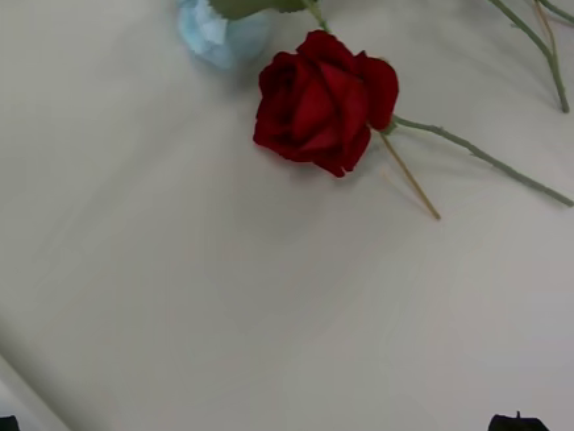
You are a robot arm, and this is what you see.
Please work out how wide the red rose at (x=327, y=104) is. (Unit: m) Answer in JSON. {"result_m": 0.08}
